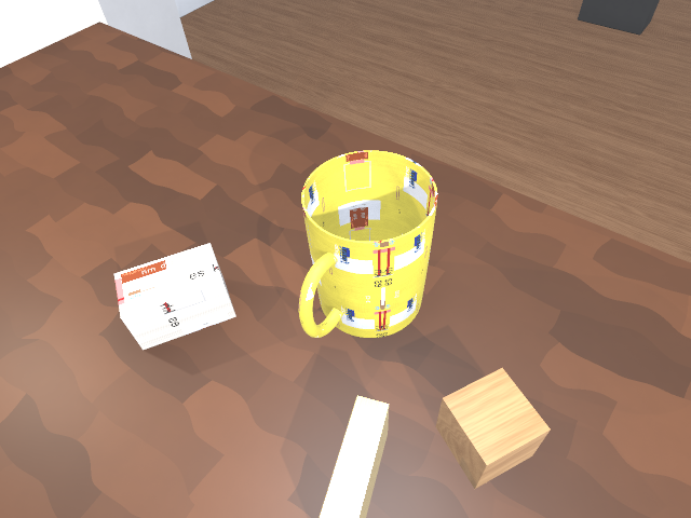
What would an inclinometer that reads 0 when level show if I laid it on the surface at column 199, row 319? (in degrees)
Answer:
approx. 90°
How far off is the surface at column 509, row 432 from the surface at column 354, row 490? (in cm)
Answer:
approx. 10 centimetres
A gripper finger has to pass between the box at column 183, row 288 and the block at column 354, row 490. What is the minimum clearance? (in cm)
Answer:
approx. 15 centimetres
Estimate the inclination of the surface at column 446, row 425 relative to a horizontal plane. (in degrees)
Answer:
approx. 90°
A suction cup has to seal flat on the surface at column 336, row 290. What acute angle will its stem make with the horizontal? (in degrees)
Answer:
approx. 1°
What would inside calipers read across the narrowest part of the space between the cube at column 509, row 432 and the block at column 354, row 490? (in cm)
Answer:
approx. 4 centimetres
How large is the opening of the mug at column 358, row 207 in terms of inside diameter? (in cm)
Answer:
approx. 9 centimetres
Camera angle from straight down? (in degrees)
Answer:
approx. 40°
